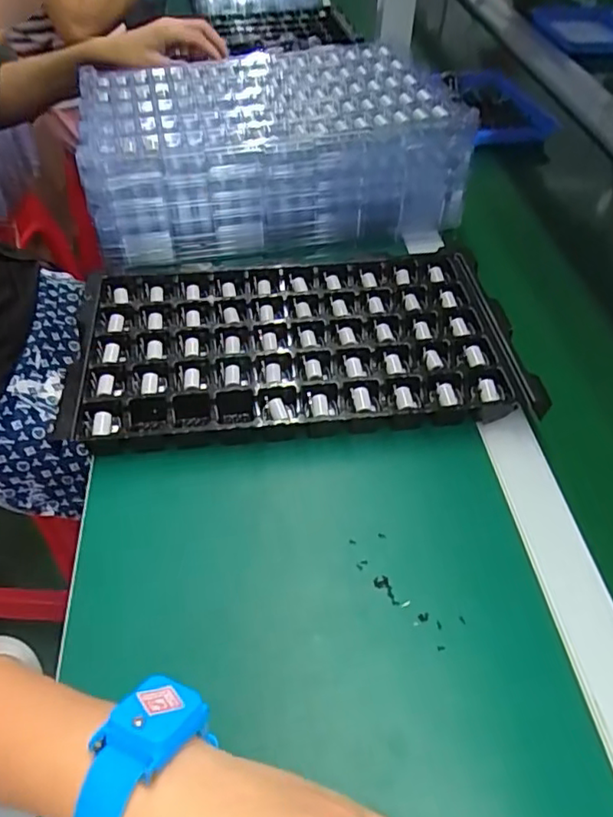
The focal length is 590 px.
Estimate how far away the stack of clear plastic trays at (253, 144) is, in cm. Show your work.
Opposite edges: (76, 164), (477, 126)
Real size ≈ 43.4 cm
Apparent size = √((477 − 76)² + (164 − 126)²) = 403 px
Distance = focal length × real size / apparent size = 590 × 43.4 / 403 = 63.5 cm
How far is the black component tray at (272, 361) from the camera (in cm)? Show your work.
Opposite edges: (56, 430), (547, 392)
Real size ≈ 42.0 cm
Apparent size = √((547 − 56)² + (430 − 392)²) = 492 px
Distance = focal length × real size / apparent size = 590 × 42.0 / 492 = 50.4 cm
